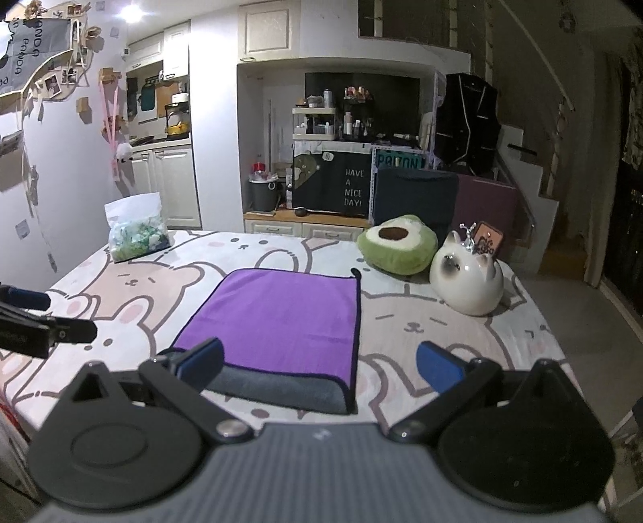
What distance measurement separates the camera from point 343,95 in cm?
198.4

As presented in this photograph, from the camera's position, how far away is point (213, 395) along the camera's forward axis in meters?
0.367

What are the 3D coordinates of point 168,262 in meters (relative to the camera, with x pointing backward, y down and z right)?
(-0.684, -0.027, -0.383)

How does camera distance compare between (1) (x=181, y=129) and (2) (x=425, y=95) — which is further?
(1) (x=181, y=129)

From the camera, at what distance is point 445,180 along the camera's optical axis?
3.989 feet

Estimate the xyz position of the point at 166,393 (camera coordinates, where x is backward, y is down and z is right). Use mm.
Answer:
(-66, 32, -41)

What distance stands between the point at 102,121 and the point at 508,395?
1.436 metres

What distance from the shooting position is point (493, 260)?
0.493 meters

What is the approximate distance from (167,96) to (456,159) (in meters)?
2.706

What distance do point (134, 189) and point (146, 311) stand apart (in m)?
1.012

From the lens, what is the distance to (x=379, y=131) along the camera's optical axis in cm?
223.3

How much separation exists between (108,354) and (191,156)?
2.237 metres

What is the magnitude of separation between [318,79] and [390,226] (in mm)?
2077

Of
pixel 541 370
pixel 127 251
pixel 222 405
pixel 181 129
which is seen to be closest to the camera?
pixel 541 370

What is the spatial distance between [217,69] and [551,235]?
3.152 m

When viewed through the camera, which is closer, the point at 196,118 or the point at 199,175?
the point at 196,118

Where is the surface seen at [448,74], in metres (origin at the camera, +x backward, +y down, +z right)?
(-1.540, -1.322, 0.849)

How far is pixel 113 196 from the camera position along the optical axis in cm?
107.2

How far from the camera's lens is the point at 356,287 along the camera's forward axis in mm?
600

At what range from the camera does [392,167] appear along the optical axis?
124.5 centimetres

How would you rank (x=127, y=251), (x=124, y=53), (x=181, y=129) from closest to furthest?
(x=127, y=251) < (x=124, y=53) < (x=181, y=129)

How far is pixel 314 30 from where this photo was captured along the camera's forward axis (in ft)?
5.073

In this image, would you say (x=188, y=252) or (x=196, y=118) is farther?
(x=196, y=118)
